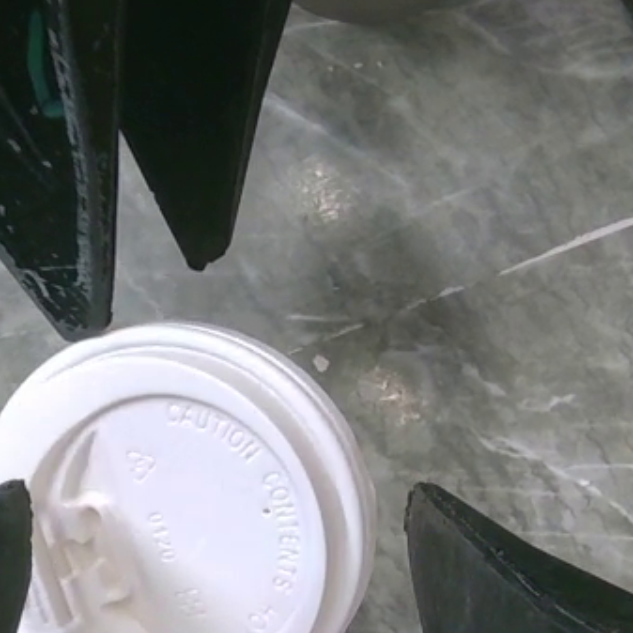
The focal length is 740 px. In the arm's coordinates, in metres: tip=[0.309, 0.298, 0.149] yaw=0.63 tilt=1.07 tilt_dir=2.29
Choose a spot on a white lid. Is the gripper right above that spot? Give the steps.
White lid: at (196, 478)
Spot straight below the gripper: (218, 500)
Error right in the picture: about -0.004 m
Error up in the picture: about 0.004 m
Picture right, in the arm's axes = (cos(yaw), sin(yaw)) = (cos(0.63), sin(0.63)) = (0.808, 0.589)
Picture up, in the arm's axes = (-sin(yaw), cos(yaw)) = (-0.589, 0.808)
Move = error right * picture right + error up * picture up = -0.004 * (0.808, 0.589) + 0.004 * (-0.589, 0.808) = (-0.006, 0.001) m
Goal = tip + move = (0.309, 0.298) + (-0.006, 0.001) = (0.303, 0.299) m
Length of the move = sqrt((-0.006)^2 + 0.001^2) = 0.006 m
Lined up (within 0.02 m)? 0.006 < 0.02, so yes
